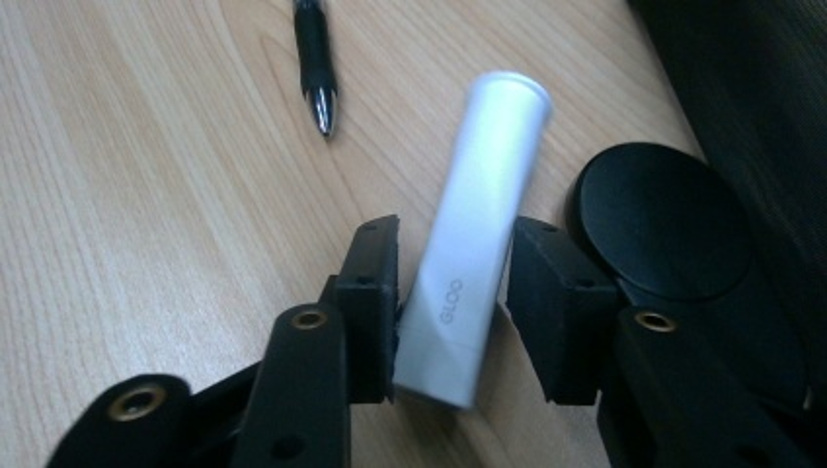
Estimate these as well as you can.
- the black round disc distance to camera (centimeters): 11.2
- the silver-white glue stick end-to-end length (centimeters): 7.9
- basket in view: false
